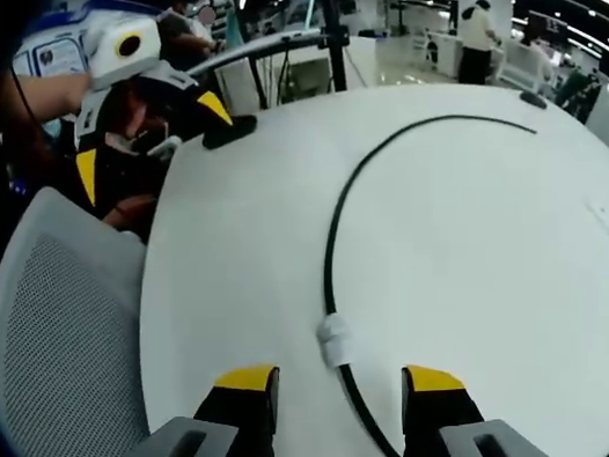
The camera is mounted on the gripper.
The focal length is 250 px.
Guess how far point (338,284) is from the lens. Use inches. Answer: 6.9 in
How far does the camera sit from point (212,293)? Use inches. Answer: 7.6 in
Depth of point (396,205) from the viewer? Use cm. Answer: 21.8 cm
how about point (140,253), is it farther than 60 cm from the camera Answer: no
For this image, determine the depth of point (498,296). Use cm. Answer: 13.8 cm
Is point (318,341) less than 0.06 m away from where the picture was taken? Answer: no
